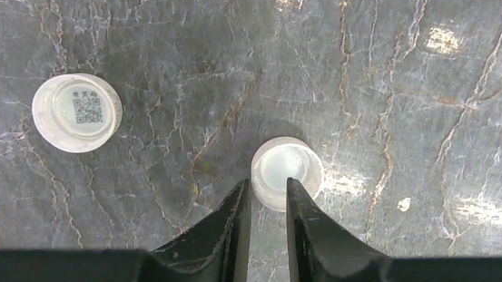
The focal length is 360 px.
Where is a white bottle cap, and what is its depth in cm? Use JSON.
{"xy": [76, 107], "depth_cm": 14.1}
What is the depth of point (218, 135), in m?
0.157
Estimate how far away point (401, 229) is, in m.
0.180
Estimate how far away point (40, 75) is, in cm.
14.2
